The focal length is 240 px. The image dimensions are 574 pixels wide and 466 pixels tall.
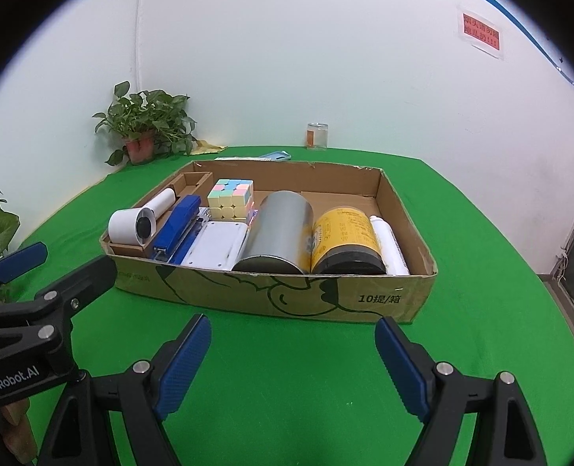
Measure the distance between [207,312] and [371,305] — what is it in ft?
0.62

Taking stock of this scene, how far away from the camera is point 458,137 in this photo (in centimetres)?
95.9

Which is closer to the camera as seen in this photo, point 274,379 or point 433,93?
point 274,379

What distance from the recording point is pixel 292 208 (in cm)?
31.4

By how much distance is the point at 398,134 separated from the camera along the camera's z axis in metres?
0.99

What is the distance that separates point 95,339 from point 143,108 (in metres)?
0.86

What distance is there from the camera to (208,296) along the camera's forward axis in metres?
0.26

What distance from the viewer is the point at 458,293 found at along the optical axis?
28.2 centimetres

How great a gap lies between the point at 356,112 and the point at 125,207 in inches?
37.62

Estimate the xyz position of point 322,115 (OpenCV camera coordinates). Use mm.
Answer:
(149, -514, 957)

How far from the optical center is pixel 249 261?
234 millimetres

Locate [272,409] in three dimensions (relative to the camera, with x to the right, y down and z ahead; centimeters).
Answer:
(-1.4, 16.0, 17.8)

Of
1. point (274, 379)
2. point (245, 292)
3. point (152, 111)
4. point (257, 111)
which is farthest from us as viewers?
point (257, 111)

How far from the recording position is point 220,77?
2.817ft

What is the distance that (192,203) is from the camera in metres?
0.34

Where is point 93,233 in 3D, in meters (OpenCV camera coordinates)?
(-0.440, -0.007, 0.422)

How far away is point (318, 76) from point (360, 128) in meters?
0.30

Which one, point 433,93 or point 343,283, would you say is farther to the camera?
point 433,93

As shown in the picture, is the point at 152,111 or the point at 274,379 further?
the point at 152,111

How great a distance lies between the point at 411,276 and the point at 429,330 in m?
0.10

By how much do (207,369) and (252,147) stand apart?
93.3 cm

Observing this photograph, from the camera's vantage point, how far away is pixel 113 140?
80.1 centimetres

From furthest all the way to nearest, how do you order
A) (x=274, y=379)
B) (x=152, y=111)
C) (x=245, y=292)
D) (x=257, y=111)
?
(x=257, y=111) → (x=152, y=111) → (x=245, y=292) → (x=274, y=379)
